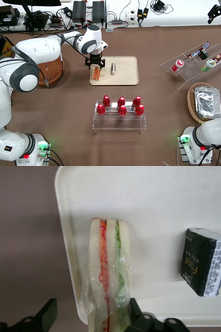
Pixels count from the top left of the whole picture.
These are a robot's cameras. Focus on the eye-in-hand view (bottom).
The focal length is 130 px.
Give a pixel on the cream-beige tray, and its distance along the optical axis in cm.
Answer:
(165,207), 18.0 cm

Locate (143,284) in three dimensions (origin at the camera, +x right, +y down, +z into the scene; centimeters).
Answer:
(5.3, 5.6, 22.4)

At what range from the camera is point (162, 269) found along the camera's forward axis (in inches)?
8.35

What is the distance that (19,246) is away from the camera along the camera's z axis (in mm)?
213

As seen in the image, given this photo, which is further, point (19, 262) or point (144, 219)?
point (19, 262)

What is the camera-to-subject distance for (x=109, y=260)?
0.478 feet

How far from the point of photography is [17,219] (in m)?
0.20

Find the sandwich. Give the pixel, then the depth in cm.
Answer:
[109, 273], 14.2 cm

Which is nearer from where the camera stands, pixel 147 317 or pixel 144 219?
pixel 147 317

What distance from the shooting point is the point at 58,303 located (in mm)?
248

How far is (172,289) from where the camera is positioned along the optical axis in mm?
225

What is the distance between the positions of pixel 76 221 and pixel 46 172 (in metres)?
0.07

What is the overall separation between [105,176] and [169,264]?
0.16m

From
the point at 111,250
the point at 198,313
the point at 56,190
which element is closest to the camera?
the point at 111,250

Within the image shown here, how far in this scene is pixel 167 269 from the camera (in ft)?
0.70

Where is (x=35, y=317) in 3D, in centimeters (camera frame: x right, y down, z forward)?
(-6.1, 5.3, 10.6)

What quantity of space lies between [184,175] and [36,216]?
8.18 inches

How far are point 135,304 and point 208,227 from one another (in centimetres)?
15.0

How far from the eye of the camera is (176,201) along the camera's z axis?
6.95 inches
